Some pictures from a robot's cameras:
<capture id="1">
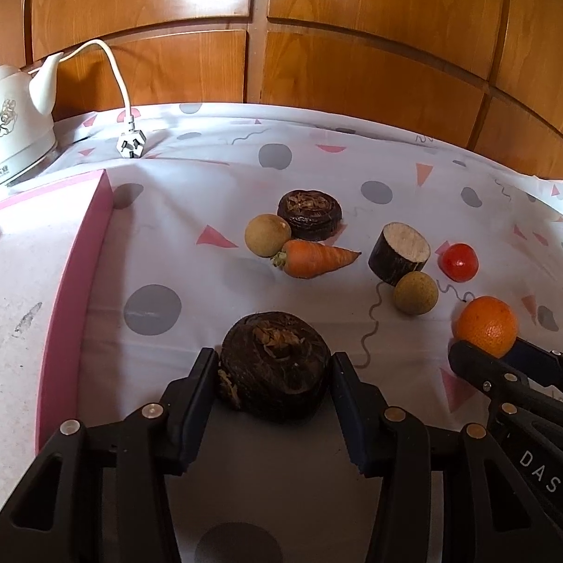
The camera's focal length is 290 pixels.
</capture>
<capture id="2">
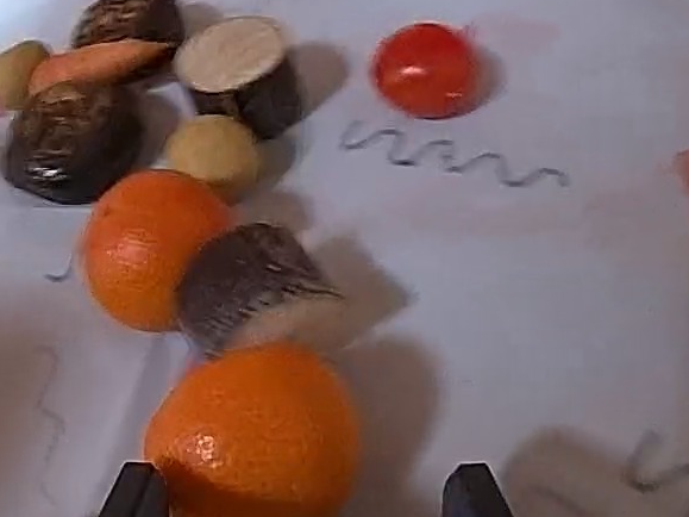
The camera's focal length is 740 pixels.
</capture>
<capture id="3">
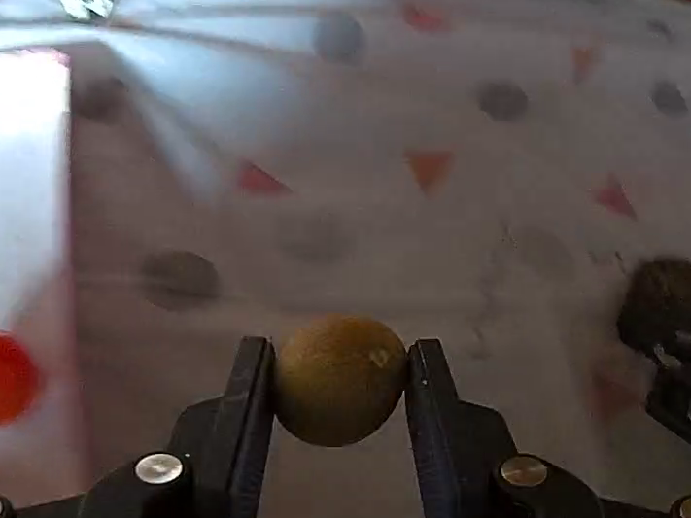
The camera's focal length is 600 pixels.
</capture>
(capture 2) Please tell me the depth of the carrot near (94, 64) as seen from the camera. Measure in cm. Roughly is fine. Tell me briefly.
About 23 centimetres.
